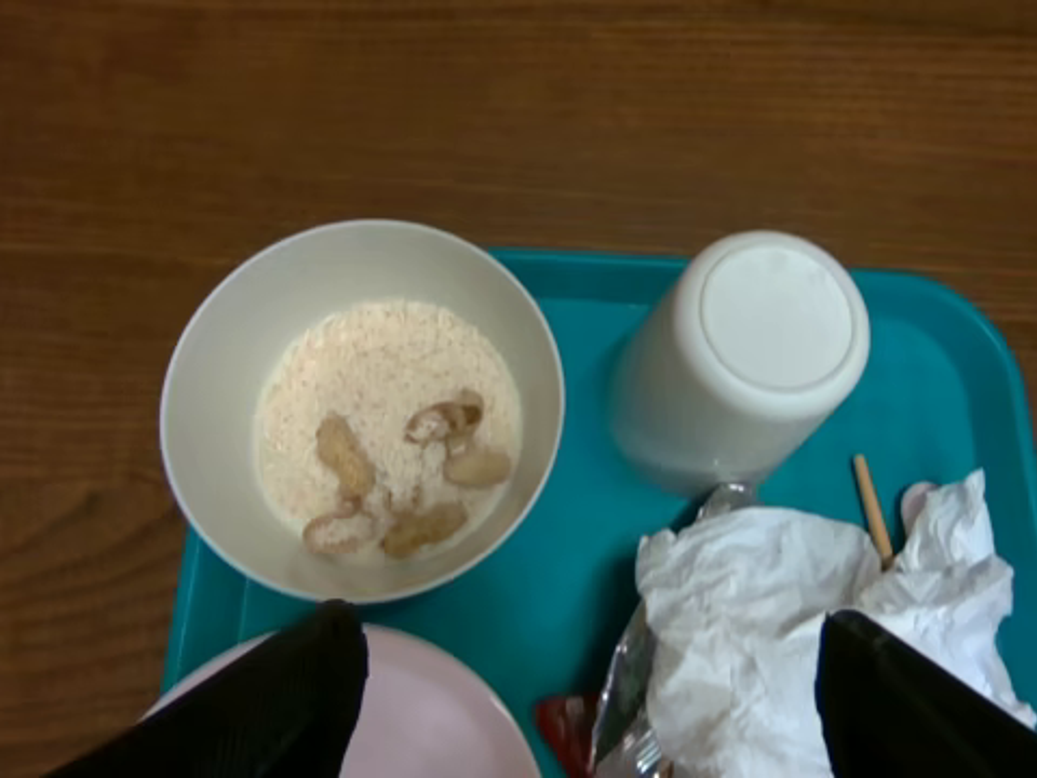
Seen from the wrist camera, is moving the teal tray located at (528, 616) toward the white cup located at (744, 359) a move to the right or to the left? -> right
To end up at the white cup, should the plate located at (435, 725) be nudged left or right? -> right
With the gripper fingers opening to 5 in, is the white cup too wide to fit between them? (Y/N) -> N.
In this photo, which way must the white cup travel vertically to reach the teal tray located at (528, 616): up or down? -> down
